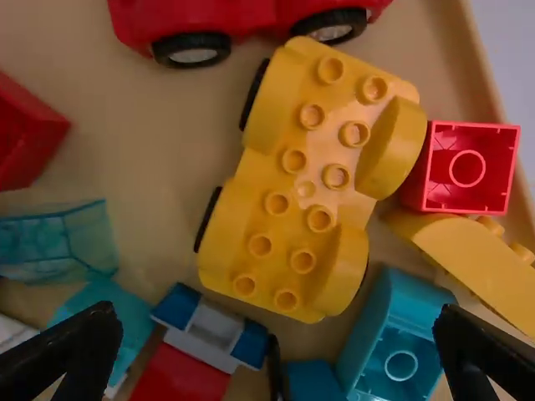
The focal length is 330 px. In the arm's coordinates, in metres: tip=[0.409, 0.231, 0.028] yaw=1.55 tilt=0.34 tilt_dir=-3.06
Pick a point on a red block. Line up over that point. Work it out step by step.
Red block: pixel (468, 171)
Where the gripper would land: (278, 290)
Offset right in the image ≈ 0.069 m
Offset up in the image ≈ 0.042 m
Image right, in the arm's axes = (cos(yaw), sin(yaw)) = (cos(1.55), sin(1.55)) = (0.021, 1.000)
Image up, in the arm's axes = (-sin(yaw), cos(yaw)) = (-1.000, 0.021)
Move = offset right × image right + offset up × image up = 0.069 × (0.021, 1.000) + 0.042 × (-1.000, 0.021) = (-0.041, 0.070) m
Goal = tip + move = (0.409, 0.231) + (-0.041, 0.070) = (0.368, 0.301) m
Distance to move = √((-0.041)² + 0.070²) = 0.081 m
Lined up to begin with (within 0.02 m)? 0.081 ≥ 0.02, so no
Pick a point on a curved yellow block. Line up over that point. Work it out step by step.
Curved yellow block: pixel (476, 260)
Where the gripper would land: (278, 290)
Offset right in the image ≈ 0.068 m
Offset up in the image ≈ 0.012 m
Image right, in the arm's axes = (cos(yaw), sin(yaw)) = (cos(1.55), sin(1.55)) = (0.021, 1.000)
Image up, in the arm's axes = (-sin(yaw), cos(yaw)) = (-1.000, 0.021)
Move = offset right × image right + offset up × image up = 0.068 × (0.021, 1.000) + 0.012 × (-1.000, 0.021) = (-0.011, 0.068) m
Goal = tip + move = (0.409, 0.231) + (-0.011, 0.068) = (0.398, 0.299) m
Distance to move = √((-0.011)² + 0.068²) = 0.069 m
Lined up to begin with (within 0.02 m)? 0.069 ≥ 0.02, so no
